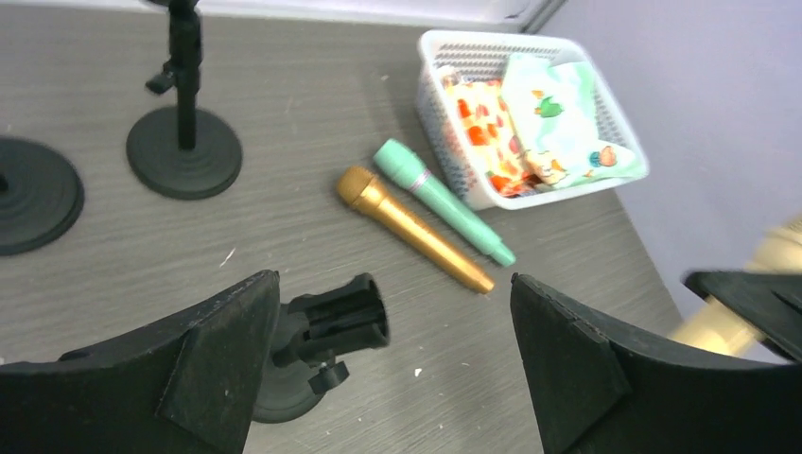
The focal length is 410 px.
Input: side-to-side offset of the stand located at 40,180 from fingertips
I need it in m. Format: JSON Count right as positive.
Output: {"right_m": -0.319}
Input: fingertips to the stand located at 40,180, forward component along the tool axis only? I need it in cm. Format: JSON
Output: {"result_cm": 18.3}
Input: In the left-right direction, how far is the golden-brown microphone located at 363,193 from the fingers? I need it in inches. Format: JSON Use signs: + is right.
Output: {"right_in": -1.6}
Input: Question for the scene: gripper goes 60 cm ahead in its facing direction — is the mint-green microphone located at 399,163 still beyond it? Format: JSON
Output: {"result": false}
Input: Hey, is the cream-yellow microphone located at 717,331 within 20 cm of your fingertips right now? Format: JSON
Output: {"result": false}
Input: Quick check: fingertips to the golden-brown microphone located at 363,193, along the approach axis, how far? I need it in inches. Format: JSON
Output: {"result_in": 9.9}
